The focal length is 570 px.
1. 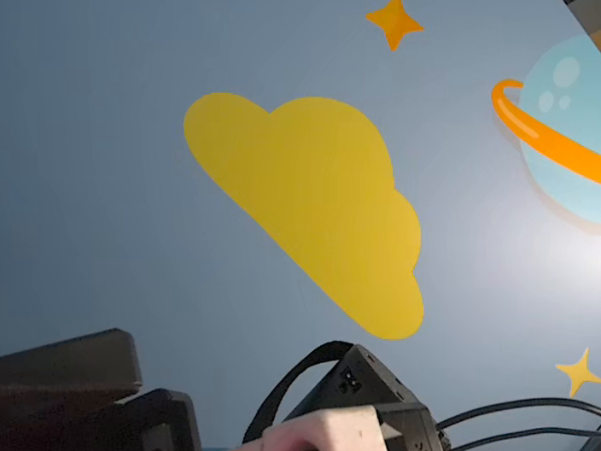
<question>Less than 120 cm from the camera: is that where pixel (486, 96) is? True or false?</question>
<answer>True</answer>
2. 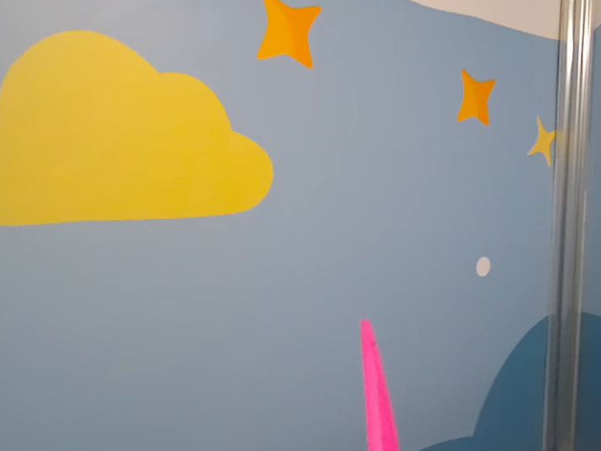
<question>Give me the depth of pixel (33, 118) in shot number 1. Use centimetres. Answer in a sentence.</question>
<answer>The depth of pixel (33, 118) in shot number 1 is 68.2 cm.</answer>
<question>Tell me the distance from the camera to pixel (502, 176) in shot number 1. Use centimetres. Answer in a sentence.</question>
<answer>The picture puts pixel (502, 176) in shot number 1 at a depth of 69.5 cm.</answer>
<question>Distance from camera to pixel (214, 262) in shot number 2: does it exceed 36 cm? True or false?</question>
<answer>True</answer>
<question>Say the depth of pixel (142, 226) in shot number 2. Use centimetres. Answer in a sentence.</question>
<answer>Relative to the camera, pixel (142, 226) in shot number 2 sits at a depth of 50.2 cm.</answer>
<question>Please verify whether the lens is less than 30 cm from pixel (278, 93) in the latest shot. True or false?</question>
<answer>False</answer>
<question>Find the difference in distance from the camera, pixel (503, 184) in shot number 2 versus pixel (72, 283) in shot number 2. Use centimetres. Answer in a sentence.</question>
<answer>Pixel (503, 184) in shot number 2 sits deeper in the scene than pixel (72, 283) in shot number 2, by 23.7 cm.</answer>
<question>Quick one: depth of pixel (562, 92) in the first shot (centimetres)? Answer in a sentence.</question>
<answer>Measured from the camera, pixel (562, 92) in the first shot is 68.6 cm away.</answer>
